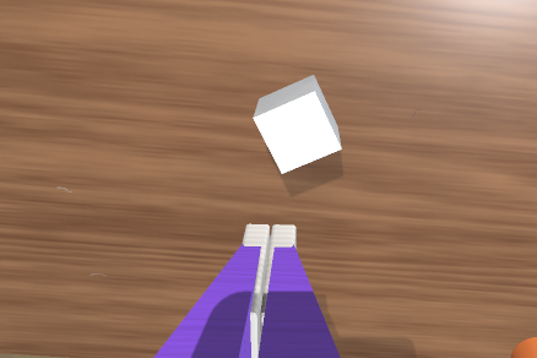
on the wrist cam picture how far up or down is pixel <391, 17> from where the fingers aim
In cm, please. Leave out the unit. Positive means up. +5
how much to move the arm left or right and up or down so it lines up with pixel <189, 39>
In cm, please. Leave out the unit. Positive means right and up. (-5, +4)
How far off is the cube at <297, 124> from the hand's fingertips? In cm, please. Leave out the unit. 10
